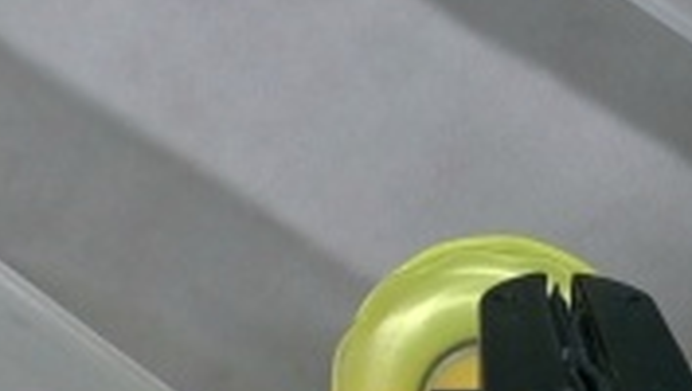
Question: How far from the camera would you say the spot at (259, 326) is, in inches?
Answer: Approx. 14.9 inches

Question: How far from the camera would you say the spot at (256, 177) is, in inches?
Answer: Approx. 15.5 inches

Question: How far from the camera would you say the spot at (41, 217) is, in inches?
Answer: Approx. 15.7 inches

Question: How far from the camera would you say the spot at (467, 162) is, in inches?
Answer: Approx. 15.1 inches

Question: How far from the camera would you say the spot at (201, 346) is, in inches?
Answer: Approx. 14.9 inches

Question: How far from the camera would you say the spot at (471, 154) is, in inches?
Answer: Approx. 15.2 inches

